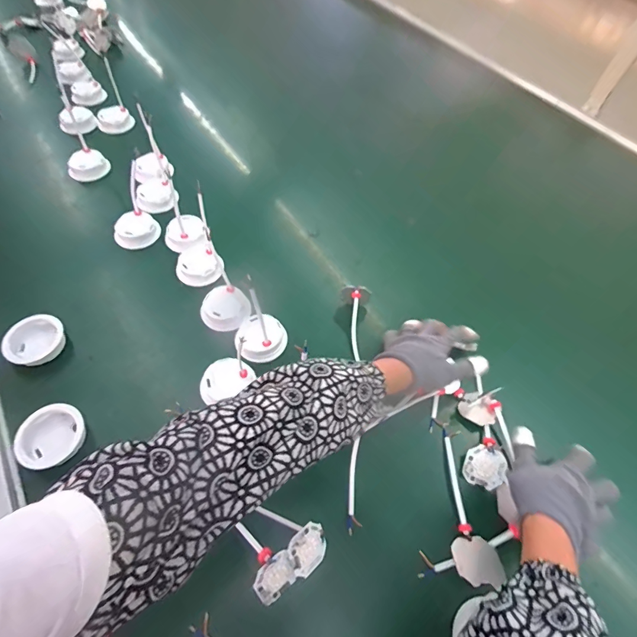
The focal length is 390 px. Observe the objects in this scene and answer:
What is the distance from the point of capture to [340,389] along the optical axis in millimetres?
341

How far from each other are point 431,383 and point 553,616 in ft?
0.761

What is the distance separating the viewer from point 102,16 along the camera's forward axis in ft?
3.410

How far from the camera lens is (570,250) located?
0.652 meters

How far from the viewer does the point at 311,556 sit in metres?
0.401

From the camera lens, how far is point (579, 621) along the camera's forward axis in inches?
9.78

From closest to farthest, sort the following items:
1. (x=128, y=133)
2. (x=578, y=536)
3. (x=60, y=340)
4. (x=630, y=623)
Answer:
1. (x=578, y=536)
2. (x=630, y=623)
3. (x=60, y=340)
4. (x=128, y=133)

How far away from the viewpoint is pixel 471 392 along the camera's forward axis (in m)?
0.528

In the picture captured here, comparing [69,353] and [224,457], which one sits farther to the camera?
[69,353]

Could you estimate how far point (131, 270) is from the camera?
629 mm

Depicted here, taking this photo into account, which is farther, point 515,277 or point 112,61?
point 112,61

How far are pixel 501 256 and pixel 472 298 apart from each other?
9.6 cm

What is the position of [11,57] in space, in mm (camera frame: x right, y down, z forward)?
(-750, -639, 948)

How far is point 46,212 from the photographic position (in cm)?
95.0

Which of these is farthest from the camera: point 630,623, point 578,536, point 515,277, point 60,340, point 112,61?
point 112,61

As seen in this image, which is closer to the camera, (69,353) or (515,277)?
(69,353)

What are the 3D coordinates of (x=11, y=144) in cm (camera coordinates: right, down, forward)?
(-66.9, -37.9, 84.6)

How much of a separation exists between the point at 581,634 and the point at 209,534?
24.6 cm

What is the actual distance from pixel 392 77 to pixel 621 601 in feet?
7.248

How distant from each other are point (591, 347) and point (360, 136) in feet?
6.154

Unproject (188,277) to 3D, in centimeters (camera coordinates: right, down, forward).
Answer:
(-20.3, -6.3, 60.7)

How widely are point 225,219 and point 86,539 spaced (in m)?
1.437

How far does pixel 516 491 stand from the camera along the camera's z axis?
396mm
